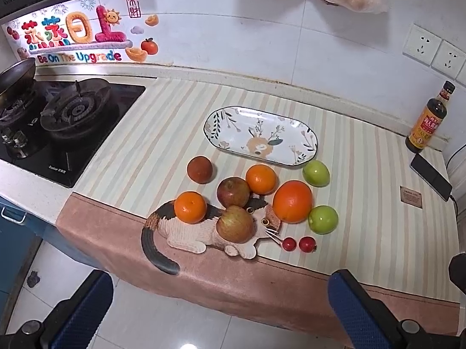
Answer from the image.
width of the dark brown fruit at 200,169 in scene: 0.062 m
further back: the dark brown fruit at 200,169 or the gas stove at 61,127: the gas stove
the oval floral plate at 297,127 distance from the dark brown fruit at 200,169: 0.284 m
